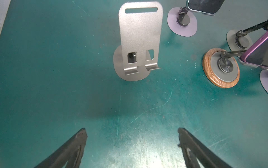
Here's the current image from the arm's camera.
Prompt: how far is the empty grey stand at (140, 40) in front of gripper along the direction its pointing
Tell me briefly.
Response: 0.079 m ahead.

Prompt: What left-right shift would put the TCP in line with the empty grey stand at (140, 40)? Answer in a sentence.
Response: It's 0.012 m to the right.

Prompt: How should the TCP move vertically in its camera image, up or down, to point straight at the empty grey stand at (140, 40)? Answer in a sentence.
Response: The gripper should go up.

